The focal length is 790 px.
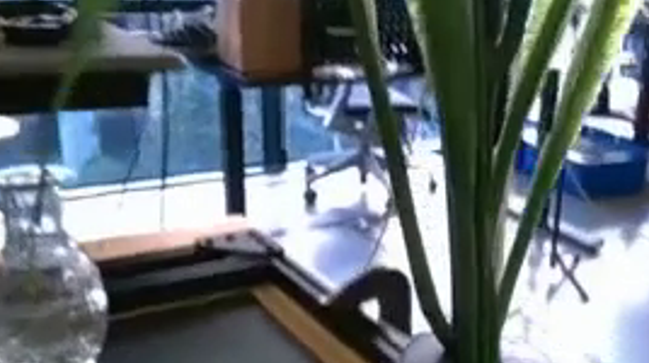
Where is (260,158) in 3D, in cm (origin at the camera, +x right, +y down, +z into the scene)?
(-25.0, -8.9, 332.0)

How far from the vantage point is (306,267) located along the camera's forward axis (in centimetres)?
67.1

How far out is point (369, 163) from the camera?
363.4cm

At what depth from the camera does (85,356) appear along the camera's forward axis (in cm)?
52.6

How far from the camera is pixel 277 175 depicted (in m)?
3.44

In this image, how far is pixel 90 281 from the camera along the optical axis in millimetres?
527

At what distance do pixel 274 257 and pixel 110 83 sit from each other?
39.2 cm

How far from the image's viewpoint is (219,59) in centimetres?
259.3

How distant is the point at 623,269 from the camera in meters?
3.03

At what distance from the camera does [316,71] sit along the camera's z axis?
2.39 m

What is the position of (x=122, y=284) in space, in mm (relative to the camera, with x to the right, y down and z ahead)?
(-158, 83, 644)

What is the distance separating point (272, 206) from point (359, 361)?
9.159ft

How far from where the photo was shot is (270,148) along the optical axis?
3384 mm

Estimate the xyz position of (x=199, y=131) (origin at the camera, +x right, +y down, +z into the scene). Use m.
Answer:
(-0.485, -0.192, 3.264)
